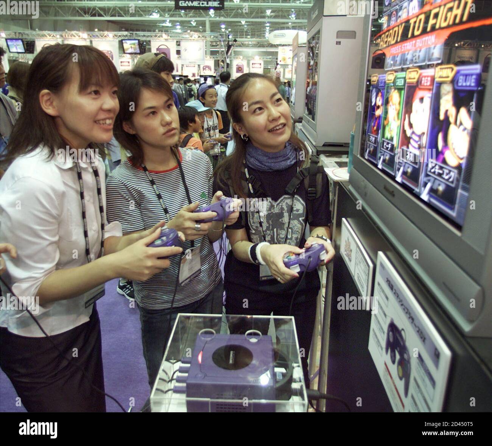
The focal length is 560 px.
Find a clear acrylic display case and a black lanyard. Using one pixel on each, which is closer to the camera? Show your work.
Clear acrylic display case: at (230, 367), depth ≈ 113.0 cm
Black lanyard: at (84, 211), depth ≈ 146.0 cm
Compare the depths: 113.0 < 146.0
Answer: clear acrylic display case
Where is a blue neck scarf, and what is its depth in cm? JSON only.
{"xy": [270, 158], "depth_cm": 177.2}
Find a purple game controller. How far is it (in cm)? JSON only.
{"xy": [305, 258], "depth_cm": 145.2}
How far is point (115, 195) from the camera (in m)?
1.68
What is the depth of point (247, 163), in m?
1.79
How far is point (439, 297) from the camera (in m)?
1.01
